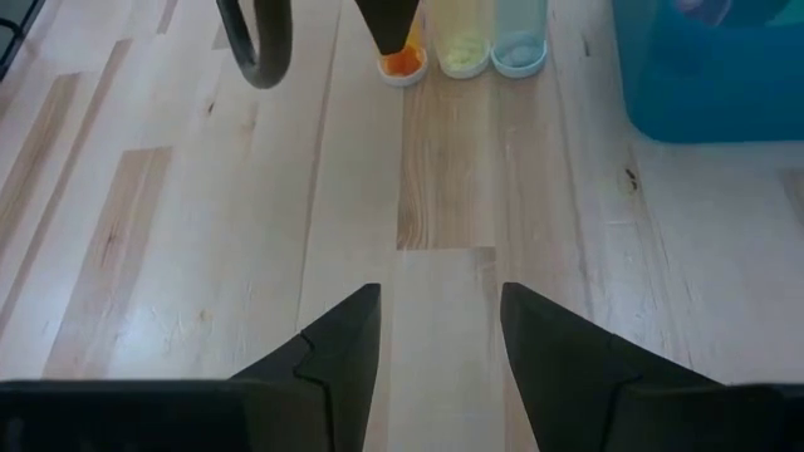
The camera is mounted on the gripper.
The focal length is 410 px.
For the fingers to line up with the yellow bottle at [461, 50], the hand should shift 18 millimetres right.
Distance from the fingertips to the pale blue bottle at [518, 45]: 147 millimetres.
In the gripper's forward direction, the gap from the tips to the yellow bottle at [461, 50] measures 129 millimetres.
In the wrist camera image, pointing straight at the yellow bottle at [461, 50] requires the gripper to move up.
